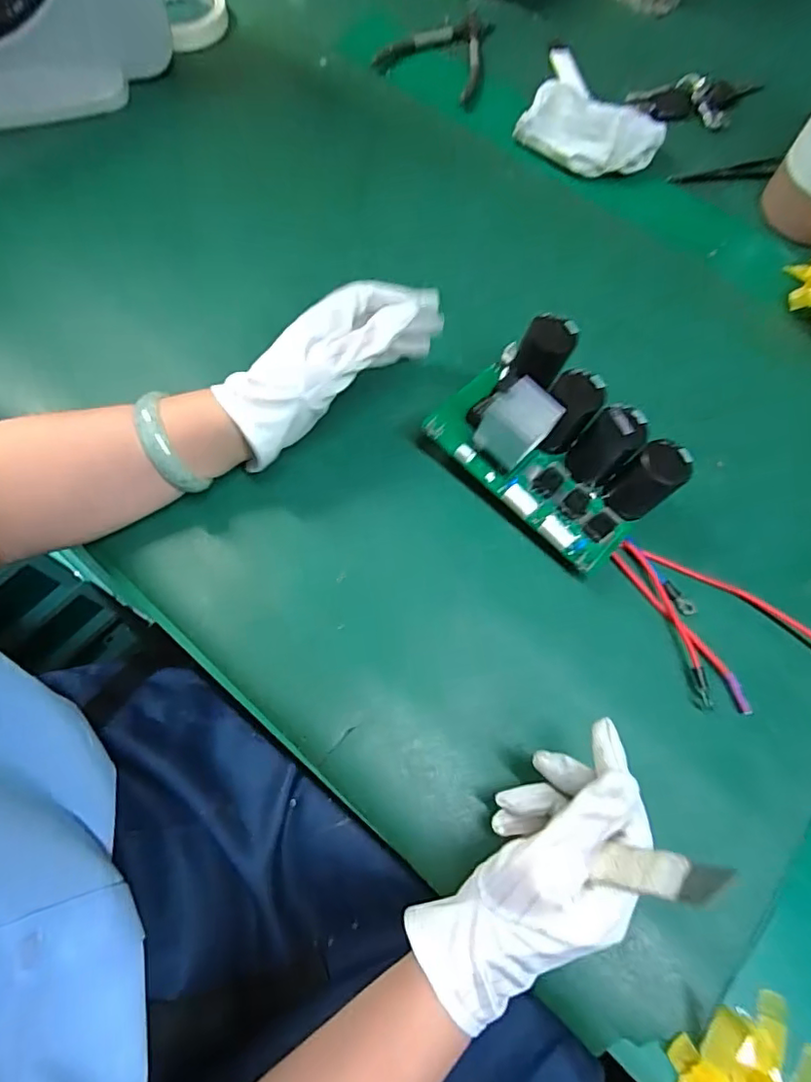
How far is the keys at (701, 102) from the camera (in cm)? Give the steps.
Edge pixels: (625, 103), (762, 87)
Real span across the view ≈ 13.9 cm
Span in the image = √((762 - 625)² + (103 - 87)²) = 138 px
Focal length ≈ 560 px
Distance = focal length × real span / span in the image = 560 × 13.9 / 138 = 56.4 cm
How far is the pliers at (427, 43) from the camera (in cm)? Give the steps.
Edge pixels: (377, 53), (479, 94)
Real span across the view ≈ 11.4 cm
Span in the image = √((479 - 377)² + (94 - 53)²) = 110 px
Distance = focal length × real span / span in the image = 560 × 11.4 / 110 = 58.0 cm
